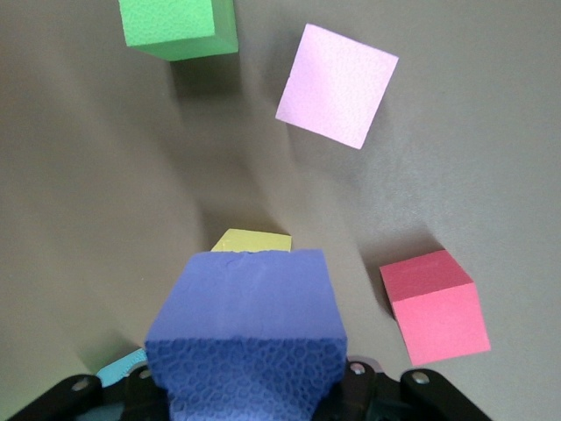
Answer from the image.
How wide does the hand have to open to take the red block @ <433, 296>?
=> about 0.059 meters
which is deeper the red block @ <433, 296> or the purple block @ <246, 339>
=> the red block
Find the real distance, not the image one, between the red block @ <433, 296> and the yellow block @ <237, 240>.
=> about 0.156 meters
